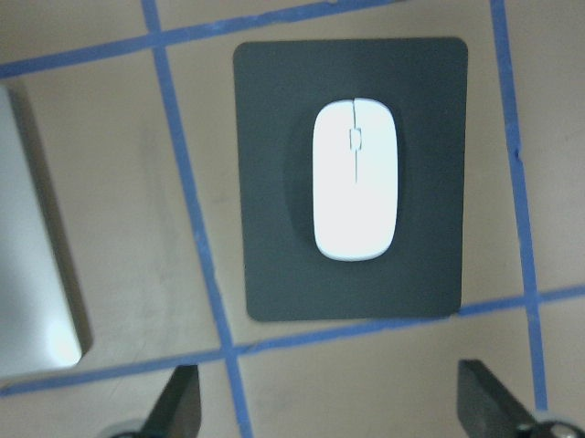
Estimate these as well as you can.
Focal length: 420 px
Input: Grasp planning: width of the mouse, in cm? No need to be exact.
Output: 6
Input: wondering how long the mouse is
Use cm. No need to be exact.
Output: 11
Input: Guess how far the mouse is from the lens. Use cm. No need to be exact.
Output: 28
